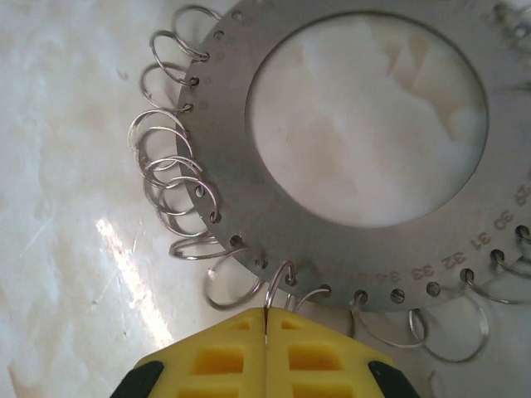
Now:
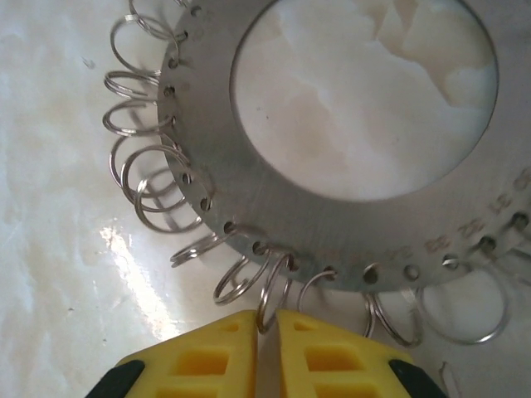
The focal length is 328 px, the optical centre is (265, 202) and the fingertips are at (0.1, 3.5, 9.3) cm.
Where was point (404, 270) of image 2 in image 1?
[392, 293]
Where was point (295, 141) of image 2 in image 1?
[305, 165]
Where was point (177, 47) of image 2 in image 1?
[199, 67]
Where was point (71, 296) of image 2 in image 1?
[95, 290]
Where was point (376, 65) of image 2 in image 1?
[388, 99]
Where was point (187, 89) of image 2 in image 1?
[205, 108]
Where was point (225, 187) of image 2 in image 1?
[234, 203]
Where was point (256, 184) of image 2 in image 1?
[264, 202]
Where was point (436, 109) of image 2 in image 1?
[438, 145]
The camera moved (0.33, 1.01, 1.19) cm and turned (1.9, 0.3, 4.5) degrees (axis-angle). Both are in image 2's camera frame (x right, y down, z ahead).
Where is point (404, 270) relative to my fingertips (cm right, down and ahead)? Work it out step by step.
In image 1: (392, 293)
Lens distortion: small
Corrected for the turn = (392, 293) rotated by (-1.9, -0.3, -4.5) degrees = (398, 294)
Parallax in y = 294 - 270 = 24 px
Pixels from centre = 294 - 202 = 92 px
Depth = (focal length × move down - pixels from centre × move ahead) / parallax = (328 × 1.01 - 92 × 1.19) / 24 = (331.28 - 109.48) / 24 = 221.8 / 24 = 9.2 cm
Right of the camera = (x - centre x) × depth / focal length = (404 - 265) × 9.2 / 328 = 3.9 cm
Down from the camera = (y - centre y) × depth / focal length = (270 - 202) × 9.2 / 328 = 1.9 cm
From the fingertips = (right, down, depth) - fingertips = (3.9, 1.9, 9.2) - (0.1, 3.5, 9.3) = (3.8, -1.6, -0.1) cm
Would closing now pinch that exact spot? maybe
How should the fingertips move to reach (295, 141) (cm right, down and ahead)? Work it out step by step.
In image 1: (305, 165)
Lens distortion: small
Corrected for the turn = (305, 165) rotated by (-1.9, -0.3, -4.5) degrees = (301, 173)
Parallax in y = 173 - 141 = 32 px
Pixels from centre = 173 - 202 = -29 px
Depth = (focal length × move down - pixels from centre × move ahead) / parallax = (328 × 1.01 - (-29) × 1.19) / 32 = (331.28 - (-34.51)) / 32 = 365.79 / 32 = 11.4 cm
Right of the camera = (x - centre x) × depth / focal length = (295 - 265) × 11.4 / 328 = 1.0 cm
Down from the camera = (y - centre y) × depth / focal length = (141 - 202) × 11.4 / 328 = -2.1 cm
From the fingertips = (right, down, depth) - fingertips = (1.0, -2.1, 11.4) - (0.1, 3.5, 9.3) = (0.9, -5.6, 2.1) cm
Would closing now pinch that exact spot? no
